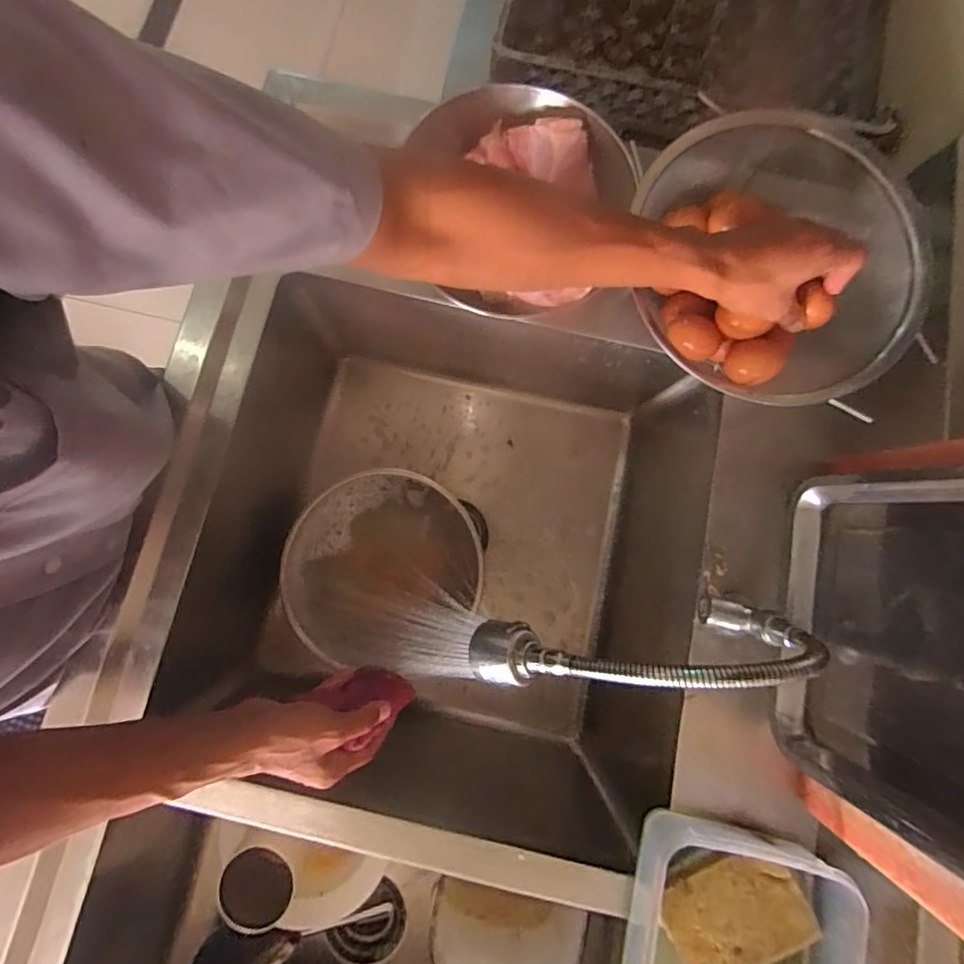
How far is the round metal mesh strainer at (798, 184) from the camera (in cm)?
51.1
